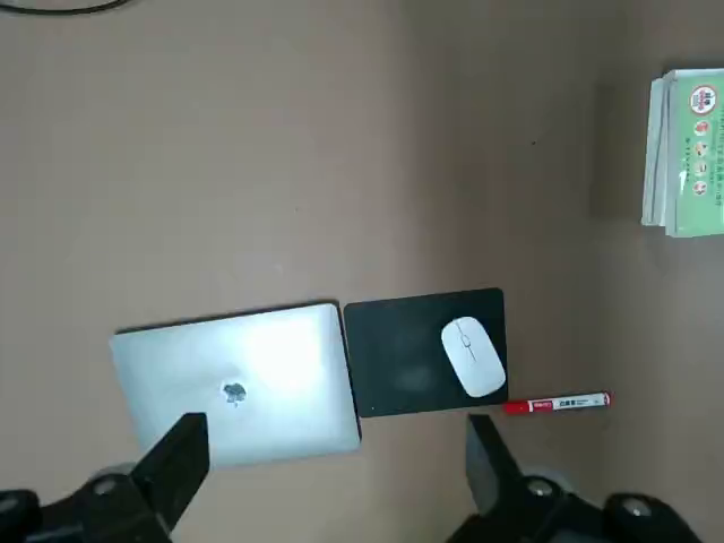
**Does the TCP fall short of the white rounded mouse at (476,362) after 76cm along its heading?**
No.

**How far off is the silver-grey laptop at (267,378) from the hand's fingertips? Tell me briefly.**
44.8cm away.

**The white rounded mouse at (476,362), left or right of the fingertips, and how much? Tell me briefly.**
Something like 14.6cm right.

